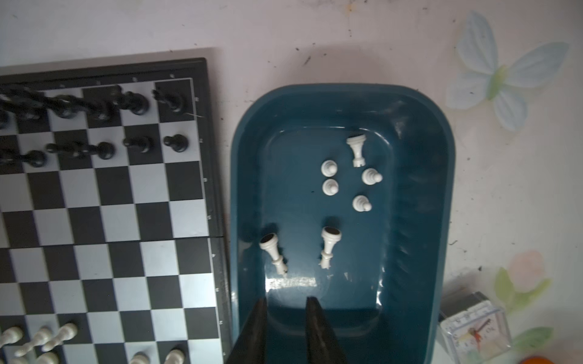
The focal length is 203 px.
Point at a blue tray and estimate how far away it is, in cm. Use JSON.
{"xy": [419, 189], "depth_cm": 17.8}
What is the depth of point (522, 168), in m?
0.211
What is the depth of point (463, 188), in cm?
21.5
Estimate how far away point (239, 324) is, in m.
0.169
